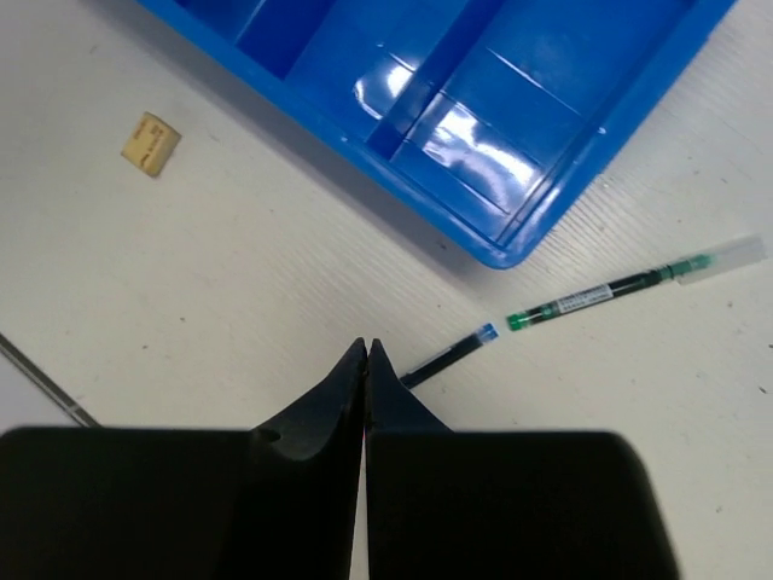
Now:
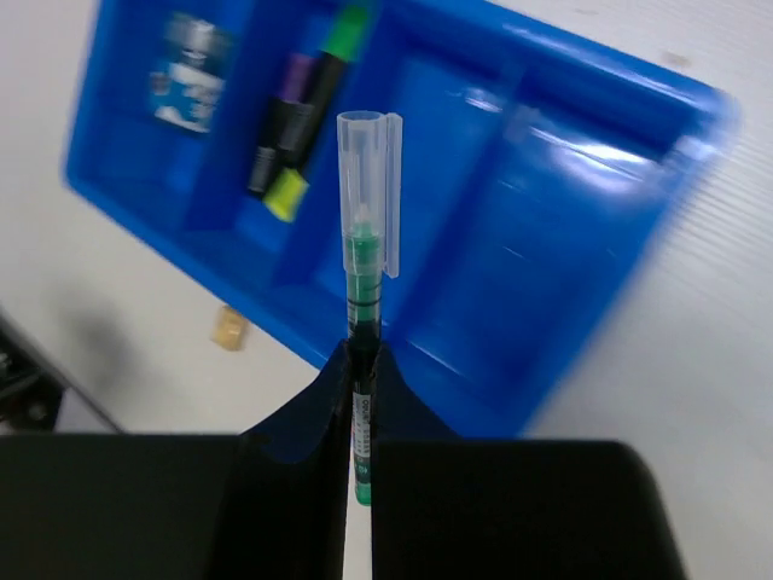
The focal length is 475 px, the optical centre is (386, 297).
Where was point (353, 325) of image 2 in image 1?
moved
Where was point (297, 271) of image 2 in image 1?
[269, 54]
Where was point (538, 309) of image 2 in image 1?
[539, 142]
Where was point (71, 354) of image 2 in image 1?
out of view
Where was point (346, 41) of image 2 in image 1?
out of view
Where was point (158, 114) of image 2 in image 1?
out of view
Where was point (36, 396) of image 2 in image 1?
out of view
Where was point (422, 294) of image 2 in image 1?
[421, 100]
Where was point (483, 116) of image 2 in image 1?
out of view
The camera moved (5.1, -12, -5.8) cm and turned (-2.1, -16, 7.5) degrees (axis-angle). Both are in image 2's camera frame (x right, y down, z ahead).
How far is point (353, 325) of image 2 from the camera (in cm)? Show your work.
In image 1: it moved, so can't triangulate
Depth by eye ≈ 13.2 cm
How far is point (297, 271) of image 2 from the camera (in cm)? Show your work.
In image 1: (269, 54)
Lens distortion: small
With the camera's turn undone = (269, 54) rotated by (2.1, 16, -7.5) degrees = (372, 50)
Parallax in y = 50 - 271 = -221 px
Pixels from centre = 50 - 297 = -247 px
Depth = (focal length * move down - pixels from centre * move ahead) / parallax = (475 * (-12) - (-247) * (-5.8)) / (-221) = (-5700 - 1432.6) / (-221) = -7132.6 / (-221) = 32.3 cm
